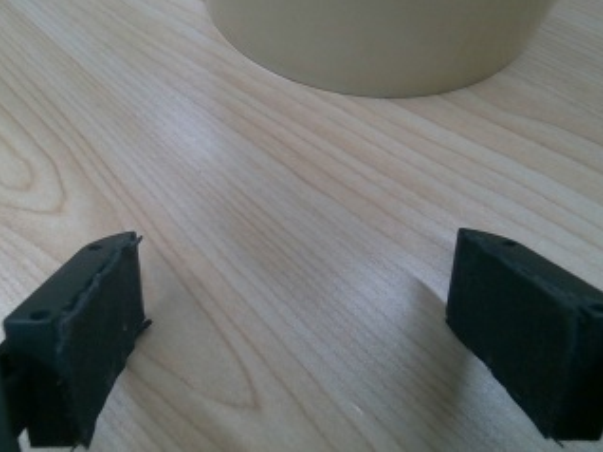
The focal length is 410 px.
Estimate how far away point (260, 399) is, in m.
0.09
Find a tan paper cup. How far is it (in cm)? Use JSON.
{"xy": [368, 46], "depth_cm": 12.2}
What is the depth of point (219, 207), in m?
0.12
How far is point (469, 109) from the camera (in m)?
0.14
